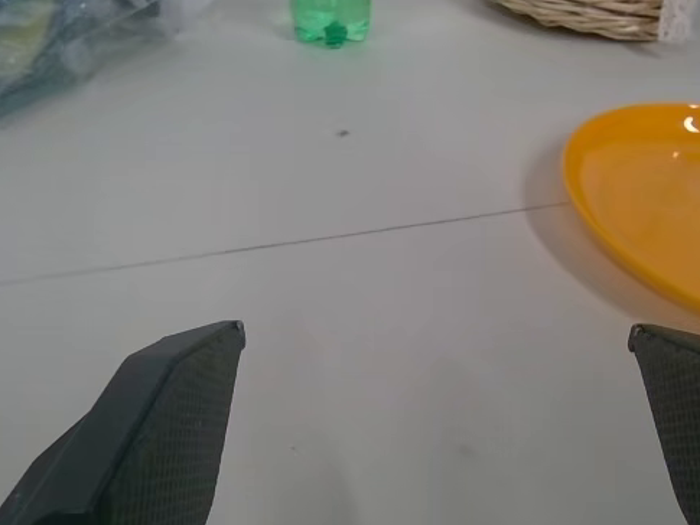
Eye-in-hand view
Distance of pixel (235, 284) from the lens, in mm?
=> 249 mm
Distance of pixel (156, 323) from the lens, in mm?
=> 232 mm
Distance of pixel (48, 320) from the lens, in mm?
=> 233 mm
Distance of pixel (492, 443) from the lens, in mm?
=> 185 mm
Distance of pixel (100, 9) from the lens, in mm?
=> 390 mm
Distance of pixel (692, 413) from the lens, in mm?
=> 79 mm
